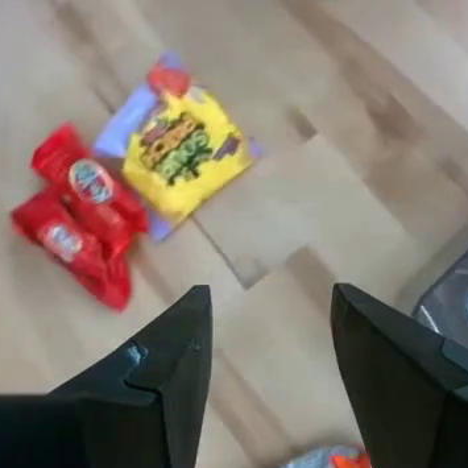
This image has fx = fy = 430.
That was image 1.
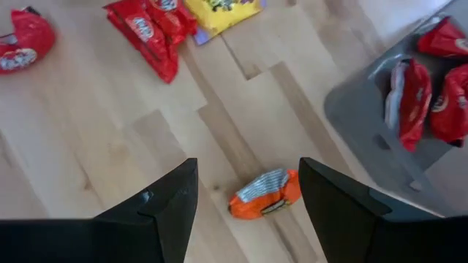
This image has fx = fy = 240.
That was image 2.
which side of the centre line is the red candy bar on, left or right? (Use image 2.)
right
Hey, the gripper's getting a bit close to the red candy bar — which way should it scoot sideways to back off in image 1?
right
